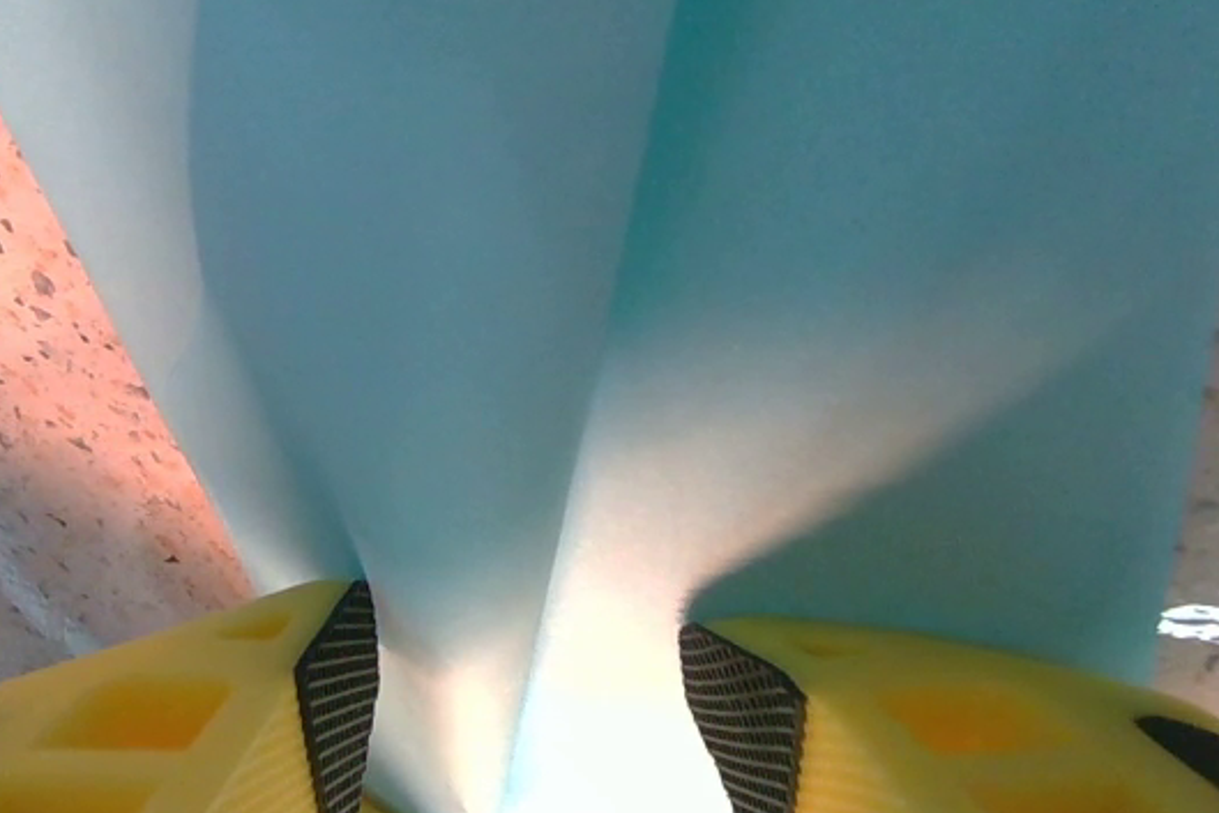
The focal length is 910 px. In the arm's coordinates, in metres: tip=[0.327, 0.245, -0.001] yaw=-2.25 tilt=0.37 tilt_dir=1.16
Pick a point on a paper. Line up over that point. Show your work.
Paper: at (637, 176)
Going straight down, the gripper lands at: (558, 613)
Error right in the image: about 0.005 m
Error up in the image: about 0.051 m
Image right, in the arm's axes = (cos(yaw), sin(yaw)) = (cos(-2.25), sin(-2.25)) = (-0.628, -0.778)
Image up, in the arm's axes = (-sin(yaw), cos(yaw)) = (0.778, -0.628)
Move = error right * image right + error up * image up = 0.005 * (-0.628, -0.778) + 0.051 * (0.778, -0.628) = (0.037, -0.036) m
Target = tip + move = (0.327, 0.245) + (0.037, -0.036) = (0.364, 0.209) m
Distance to move = sqrt(0.037^2 + (-0.036)^2) = 0.052 m
Already lined up (within 0.02 m)? 0.052 >= 0.02, so no
